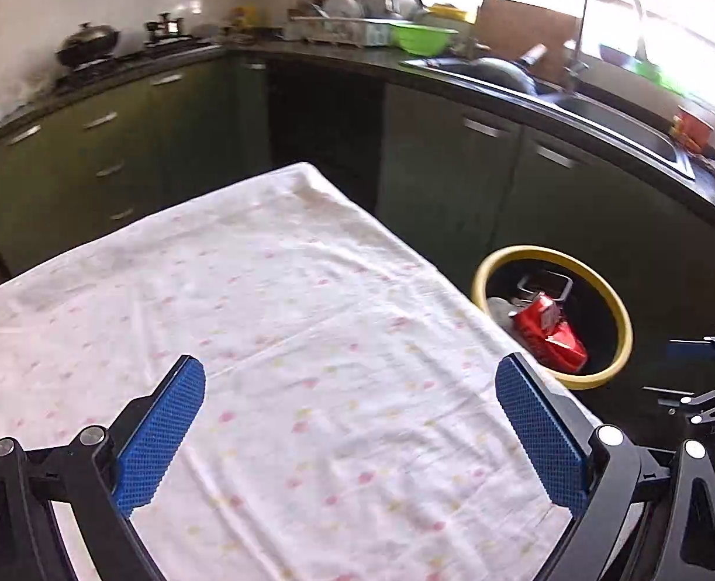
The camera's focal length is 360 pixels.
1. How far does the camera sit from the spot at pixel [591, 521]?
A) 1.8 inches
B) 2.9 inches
A
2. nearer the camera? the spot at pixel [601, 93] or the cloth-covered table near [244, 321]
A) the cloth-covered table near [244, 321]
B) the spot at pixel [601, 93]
A
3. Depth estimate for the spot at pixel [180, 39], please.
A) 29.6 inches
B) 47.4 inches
B
